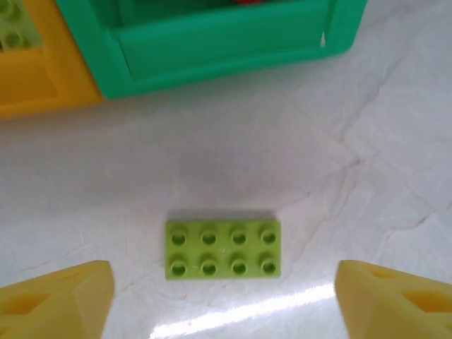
Prompt: Report fingertip-to-green bin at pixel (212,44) range.
Response: About 9.2 centimetres.

Prompt: Straight-line distance, gripper fingertips to the lime green two-by-four lego?
Response: About 6.1 centimetres.

